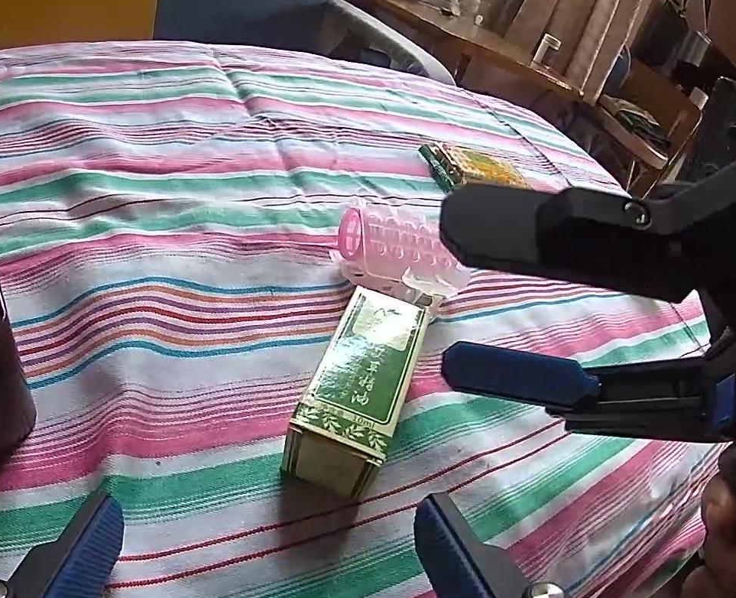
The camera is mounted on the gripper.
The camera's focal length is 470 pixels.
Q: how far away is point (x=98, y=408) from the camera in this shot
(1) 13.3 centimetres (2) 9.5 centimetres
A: 1
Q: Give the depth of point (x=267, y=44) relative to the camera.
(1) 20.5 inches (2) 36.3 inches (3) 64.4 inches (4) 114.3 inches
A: 2
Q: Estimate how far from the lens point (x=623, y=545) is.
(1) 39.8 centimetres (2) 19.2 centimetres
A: 2
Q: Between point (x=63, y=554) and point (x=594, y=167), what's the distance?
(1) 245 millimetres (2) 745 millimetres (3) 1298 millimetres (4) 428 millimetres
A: 2
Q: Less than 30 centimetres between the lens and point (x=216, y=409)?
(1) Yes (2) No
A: 1
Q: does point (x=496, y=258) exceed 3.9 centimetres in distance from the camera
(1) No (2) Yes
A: 2
